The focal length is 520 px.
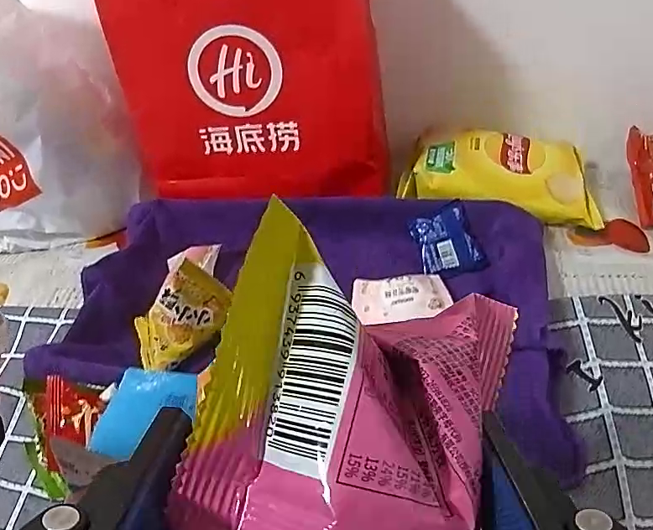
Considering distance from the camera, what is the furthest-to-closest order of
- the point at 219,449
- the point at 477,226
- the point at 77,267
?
the point at 77,267 > the point at 477,226 > the point at 219,449

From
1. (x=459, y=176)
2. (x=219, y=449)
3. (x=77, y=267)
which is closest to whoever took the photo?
(x=219, y=449)

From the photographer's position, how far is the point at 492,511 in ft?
0.284

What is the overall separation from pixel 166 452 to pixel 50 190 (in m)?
0.462

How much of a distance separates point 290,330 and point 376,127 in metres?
0.363

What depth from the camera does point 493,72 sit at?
486mm

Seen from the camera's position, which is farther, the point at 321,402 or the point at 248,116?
the point at 248,116

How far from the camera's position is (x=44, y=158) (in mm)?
443

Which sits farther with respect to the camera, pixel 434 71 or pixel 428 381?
pixel 434 71

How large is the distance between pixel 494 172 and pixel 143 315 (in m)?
0.333

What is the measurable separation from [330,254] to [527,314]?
0.180m

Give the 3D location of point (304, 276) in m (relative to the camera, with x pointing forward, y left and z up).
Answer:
(0.103, 0.004, -0.002)

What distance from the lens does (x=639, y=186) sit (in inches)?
17.65

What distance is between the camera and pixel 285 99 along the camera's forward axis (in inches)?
16.59

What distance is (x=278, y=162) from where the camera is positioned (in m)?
0.461

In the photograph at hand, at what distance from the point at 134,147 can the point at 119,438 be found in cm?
34.9

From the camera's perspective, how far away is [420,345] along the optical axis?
0.112 m

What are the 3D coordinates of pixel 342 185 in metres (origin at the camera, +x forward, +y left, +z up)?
(0.462, -0.014, 0.071)

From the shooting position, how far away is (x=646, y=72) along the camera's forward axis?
1.466ft

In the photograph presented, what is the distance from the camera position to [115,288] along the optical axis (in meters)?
0.403

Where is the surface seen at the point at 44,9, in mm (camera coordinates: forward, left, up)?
(485, 326, 301)

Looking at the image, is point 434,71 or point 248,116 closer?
point 248,116

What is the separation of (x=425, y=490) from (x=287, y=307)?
43 millimetres
